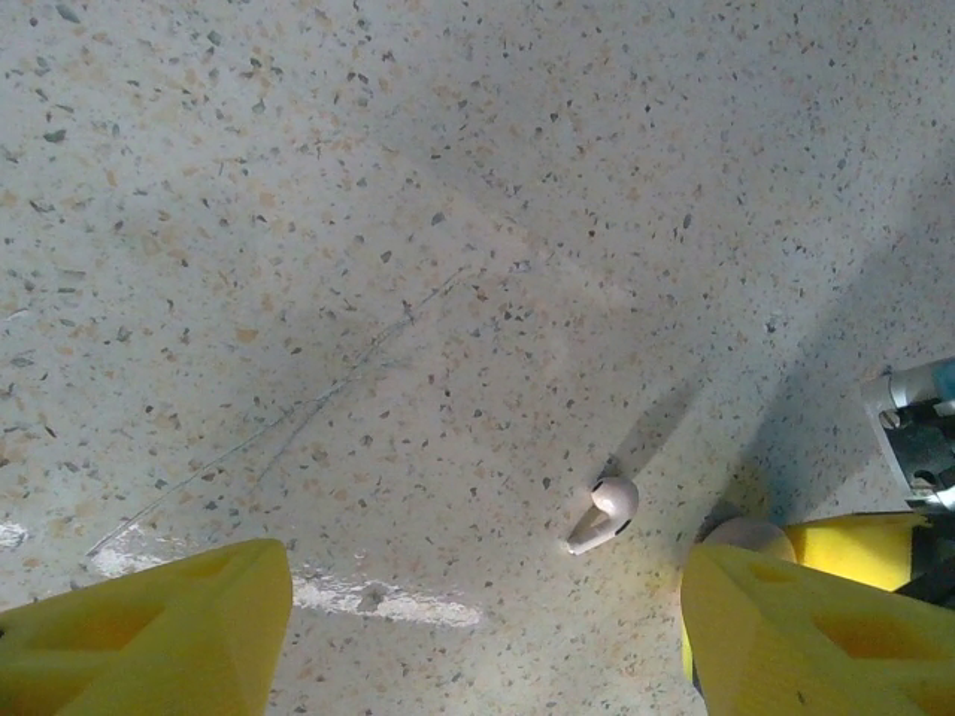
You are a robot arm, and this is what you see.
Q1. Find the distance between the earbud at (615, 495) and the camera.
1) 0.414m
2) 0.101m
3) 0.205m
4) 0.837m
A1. 3

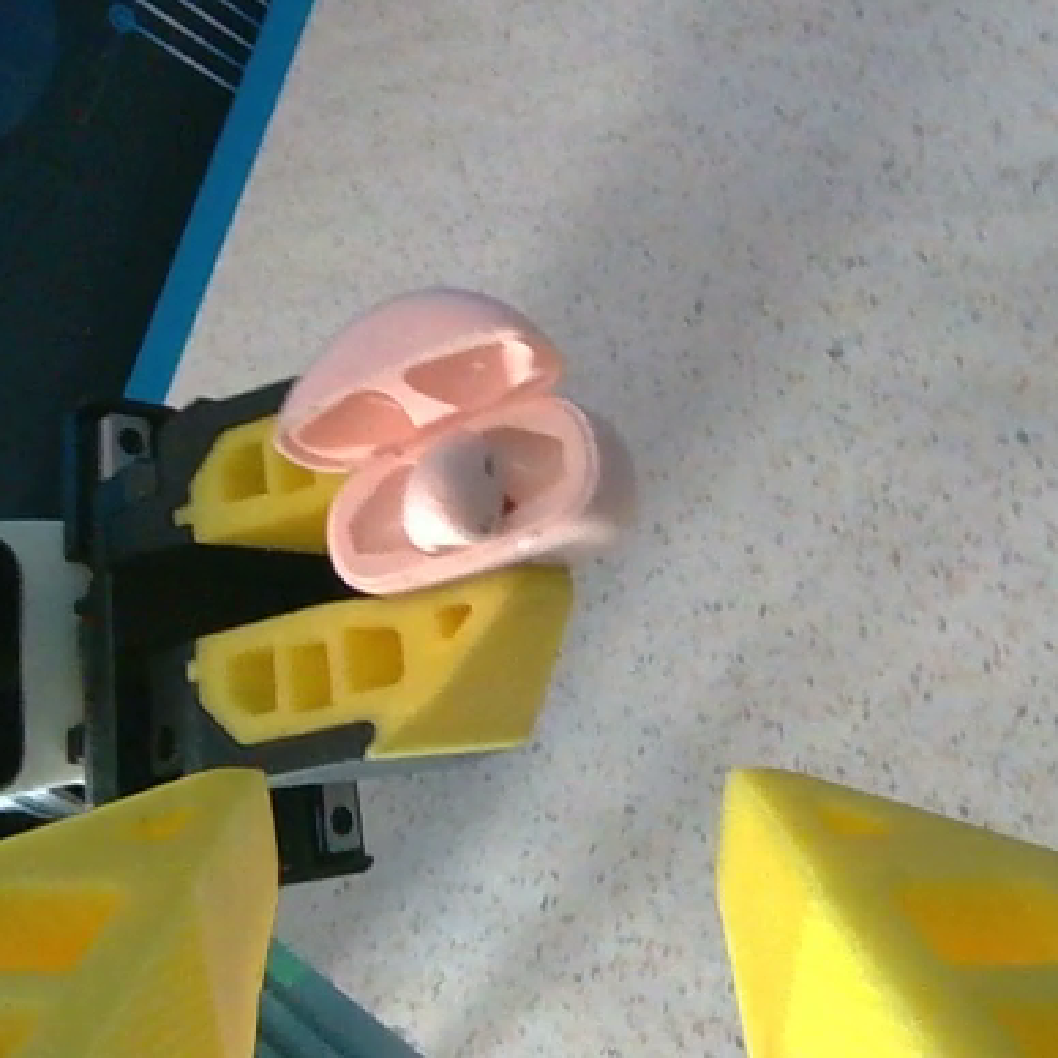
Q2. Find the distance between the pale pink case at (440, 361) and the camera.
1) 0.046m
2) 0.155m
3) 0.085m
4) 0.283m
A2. 2

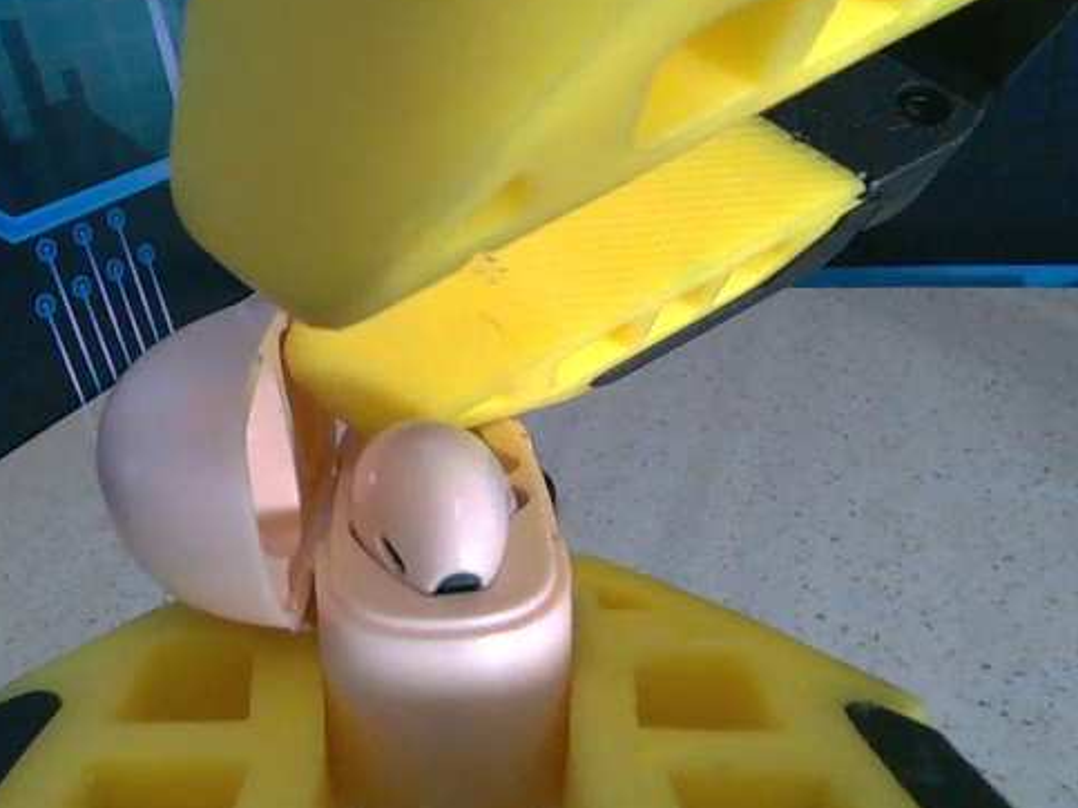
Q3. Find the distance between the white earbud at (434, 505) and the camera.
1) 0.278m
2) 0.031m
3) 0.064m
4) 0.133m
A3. 3

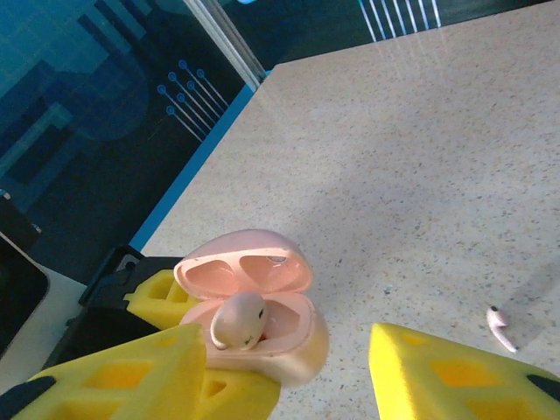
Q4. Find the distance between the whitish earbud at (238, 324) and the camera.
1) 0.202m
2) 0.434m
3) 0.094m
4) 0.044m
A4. 3

